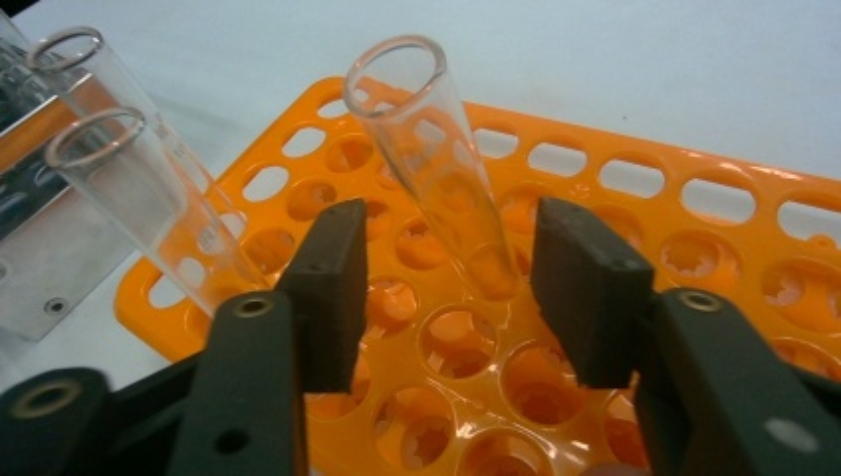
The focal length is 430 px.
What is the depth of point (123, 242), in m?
0.210
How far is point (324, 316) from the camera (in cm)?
7.5
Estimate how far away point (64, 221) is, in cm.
18.6
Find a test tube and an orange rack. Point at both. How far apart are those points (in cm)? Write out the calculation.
Test tube: at (110, 157), depth ≈ 6.4 cm
Orange rack: at (469, 403), depth ≈ 9.7 cm
Offset across the image ≈ 7.5 cm
Depth offset = 9.7 - 6.4 = 3.3 cm
Total distance = sqrt(offset across the image^2 + depth offset^2) = sqrt(7.5^2 + 3.3^2) = 8.2 cm
